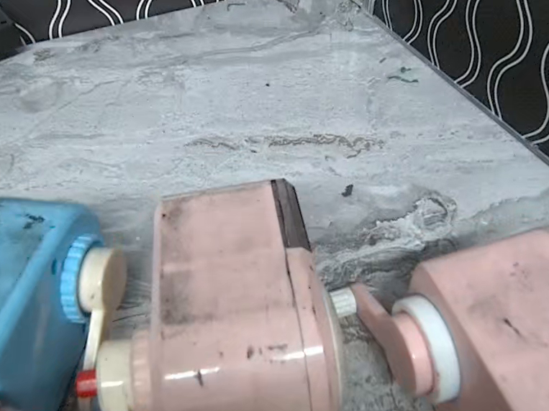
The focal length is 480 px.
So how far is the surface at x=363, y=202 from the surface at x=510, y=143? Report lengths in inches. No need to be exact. 4 inches
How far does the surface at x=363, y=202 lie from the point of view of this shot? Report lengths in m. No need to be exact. 0.27 metres
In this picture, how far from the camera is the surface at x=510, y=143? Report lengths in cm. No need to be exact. 30 centimetres
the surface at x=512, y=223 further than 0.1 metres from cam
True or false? true
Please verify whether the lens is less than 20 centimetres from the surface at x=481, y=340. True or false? true
